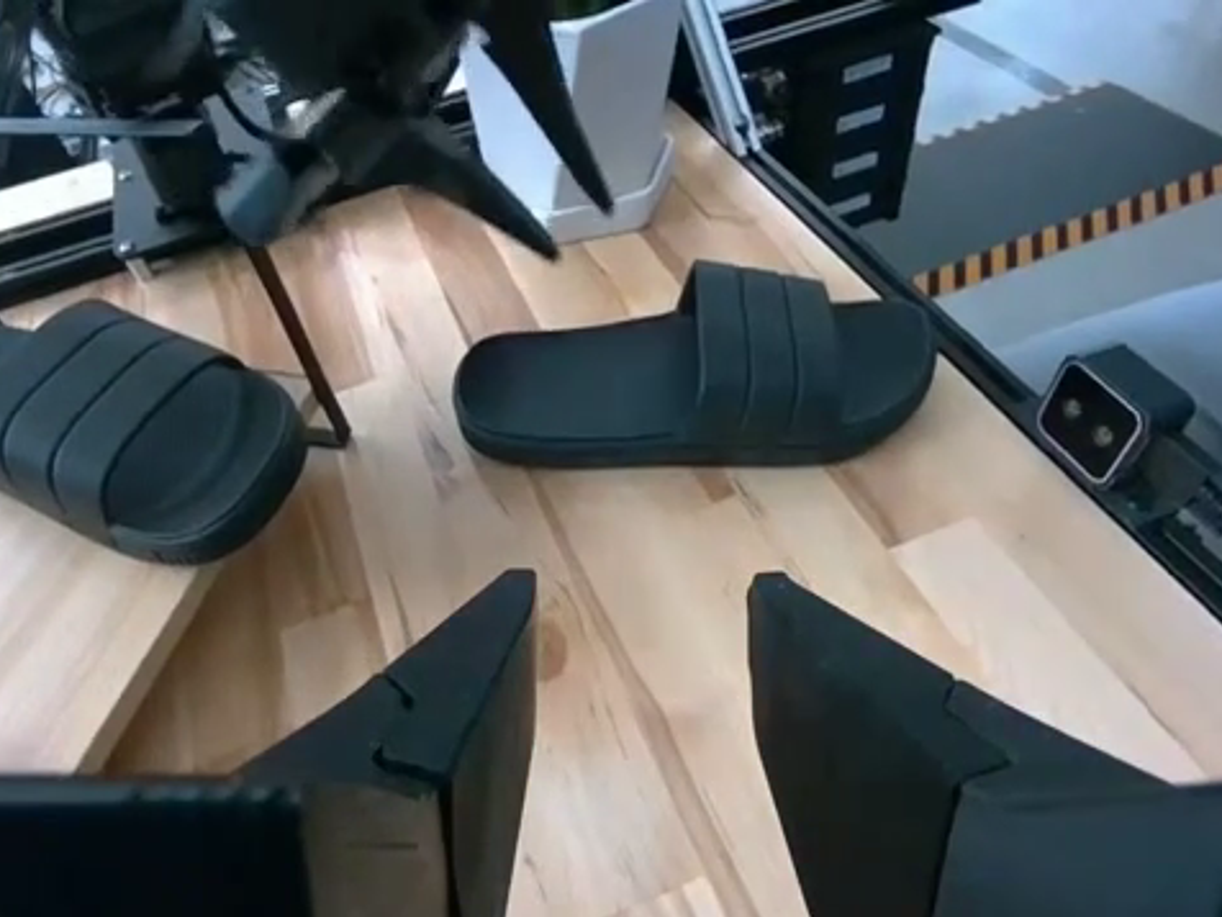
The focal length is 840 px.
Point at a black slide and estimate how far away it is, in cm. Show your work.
Pixel: (91, 412)
Edges: (39, 510), (129, 314)
Size in pixels = sqrt((129 - 39)**2 + (510 - 314)**2) = 216 px
Physical size ~ 9.8 cm
Distance from the camera = focal length * physical size / size in pixels = 840 * 9.8 / 216 = 38.1 cm
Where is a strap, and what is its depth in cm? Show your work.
Pixel: (152, 381)
Edges: (65, 509), (198, 343)
Size in pixels = sqrt((198 - 65)**2 + (509 - 343)**2) = 213 px
Physical size ~ 9.3 cm
Distance from the camera = focal length * physical size / size in pixels = 840 * 9.3 / 213 = 36.7 cm
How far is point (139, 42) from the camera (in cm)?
50.6
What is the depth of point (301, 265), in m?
0.582
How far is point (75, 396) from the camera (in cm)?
35.1
